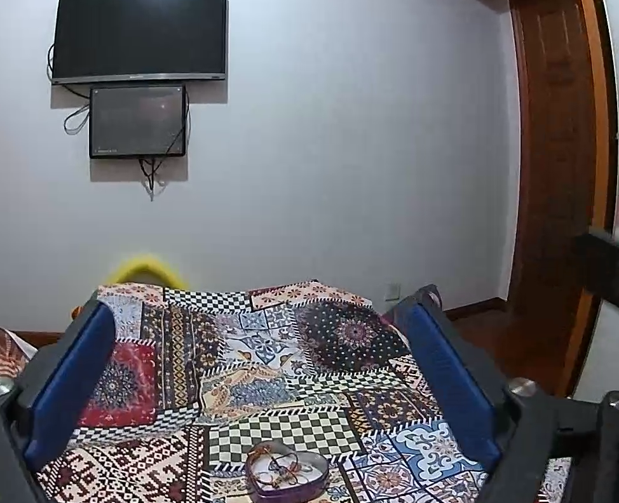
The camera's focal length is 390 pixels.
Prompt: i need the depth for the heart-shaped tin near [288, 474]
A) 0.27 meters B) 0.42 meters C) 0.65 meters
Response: B

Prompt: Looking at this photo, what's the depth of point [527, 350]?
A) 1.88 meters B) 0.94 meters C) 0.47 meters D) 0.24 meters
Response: A

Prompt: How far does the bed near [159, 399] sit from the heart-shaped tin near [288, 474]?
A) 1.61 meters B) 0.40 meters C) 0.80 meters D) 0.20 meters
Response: B

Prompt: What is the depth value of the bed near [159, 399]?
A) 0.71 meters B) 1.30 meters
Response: A

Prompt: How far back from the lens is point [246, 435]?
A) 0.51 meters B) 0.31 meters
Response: A

